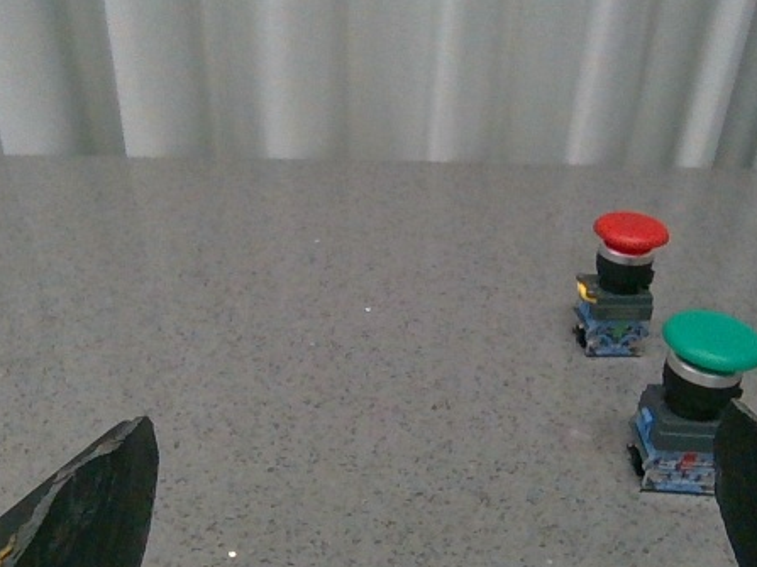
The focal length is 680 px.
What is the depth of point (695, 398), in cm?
26.9
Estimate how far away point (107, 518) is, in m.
0.082
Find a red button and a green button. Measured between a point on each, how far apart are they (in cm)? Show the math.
Red button: pixel (627, 231), depth ≈ 35.5 cm
Green button: pixel (713, 341), depth ≈ 26.3 cm
Difference in the image plane ≈ 5.1 cm
Depth difference = 35.5 − 26.3 = 9.2 cm
Straight-line distance = √(difference in the image plane² + depth difference²) = √(5.1² + 9.2²) = 10.5 cm
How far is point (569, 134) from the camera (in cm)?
67.0
